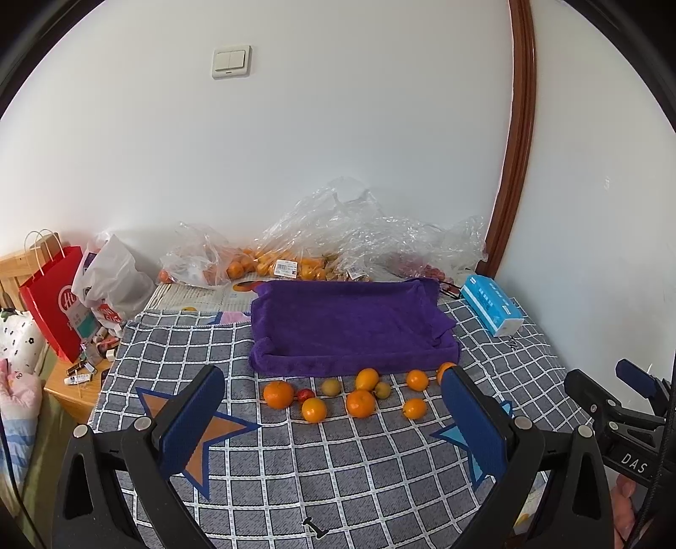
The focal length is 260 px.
Input: how far away is the purple towel-lined tray located at 351,325 from the camera in this shot
I need it in centimetres. No need to be exact.
Output: Approx. 48 cm.
Input: Work out how far the spot at 335,155 is from the camera's viewpoint. I need it in centimetres. No need to be exact.
Output: Approx. 55 cm.
Input: Tell me the distance between the camera and the spot at 121,229. I need it in centimetres. No need to be exact.
Output: Approx. 54 cm.
Input: Would you say the spot at 456,199 lies more than 110 cm from where the camera is? True or false?
Output: False.
Input: Range to the spot at 351,145, in centimetres? No need to be exact.
Output: Approx. 54 cm.
